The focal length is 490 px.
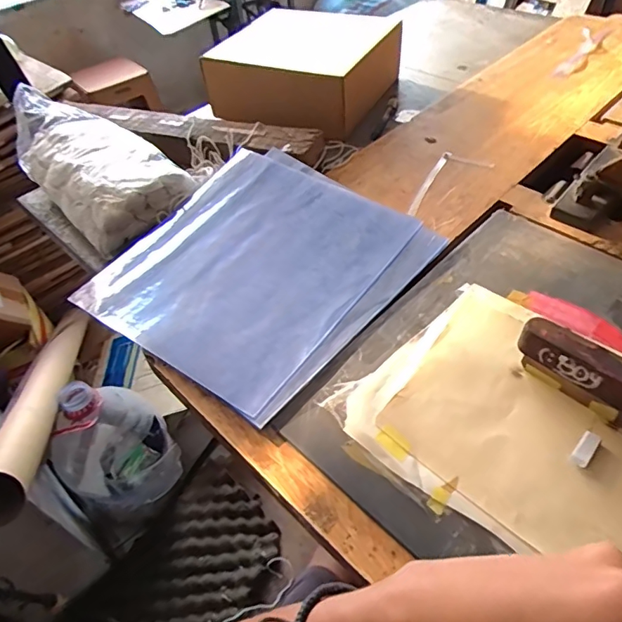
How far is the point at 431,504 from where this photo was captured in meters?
0.378

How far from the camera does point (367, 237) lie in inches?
22.18

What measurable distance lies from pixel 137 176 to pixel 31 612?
99.4 cm

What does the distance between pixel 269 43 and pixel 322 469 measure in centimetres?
83.3

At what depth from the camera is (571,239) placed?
0.560 m

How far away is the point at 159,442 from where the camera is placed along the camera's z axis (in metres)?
1.220

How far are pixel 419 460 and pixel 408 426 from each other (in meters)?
0.030

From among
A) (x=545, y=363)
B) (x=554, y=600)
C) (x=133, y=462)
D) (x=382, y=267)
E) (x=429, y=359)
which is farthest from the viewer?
(x=133, y=462)

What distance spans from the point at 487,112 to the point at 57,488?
128.3 centimetres

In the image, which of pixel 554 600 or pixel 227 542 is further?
pixel 227 542

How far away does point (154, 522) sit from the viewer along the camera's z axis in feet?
4.110

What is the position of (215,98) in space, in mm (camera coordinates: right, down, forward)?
(-168, -373, 852)

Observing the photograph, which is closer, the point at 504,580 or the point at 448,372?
the point at 504,580

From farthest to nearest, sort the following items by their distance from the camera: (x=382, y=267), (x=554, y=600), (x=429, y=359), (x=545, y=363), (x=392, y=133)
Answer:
(x=392, y=133), (x=382, y=267), (x=429, y=359), (x=545, y=363), (x=554, y=600)

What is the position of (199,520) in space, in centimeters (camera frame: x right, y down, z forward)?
(-26.8, 50.6, 119.4)

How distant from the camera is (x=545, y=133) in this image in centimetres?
72.6

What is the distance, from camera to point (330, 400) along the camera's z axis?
442mm

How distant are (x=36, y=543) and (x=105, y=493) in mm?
224

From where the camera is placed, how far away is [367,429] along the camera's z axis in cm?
41.8

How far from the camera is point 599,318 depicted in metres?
0.485

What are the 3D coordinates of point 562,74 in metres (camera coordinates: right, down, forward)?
(0.439, -0.413, 0.848)

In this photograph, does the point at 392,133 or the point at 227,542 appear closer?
the point at 392,133

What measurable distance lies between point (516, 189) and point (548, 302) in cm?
20.8
